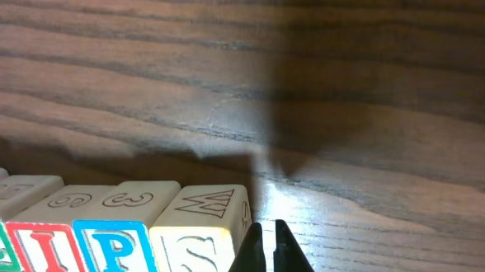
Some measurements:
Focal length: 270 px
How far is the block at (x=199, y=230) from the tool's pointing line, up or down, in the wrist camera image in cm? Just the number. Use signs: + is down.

-0.8

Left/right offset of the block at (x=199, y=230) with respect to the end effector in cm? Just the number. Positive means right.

-2.1

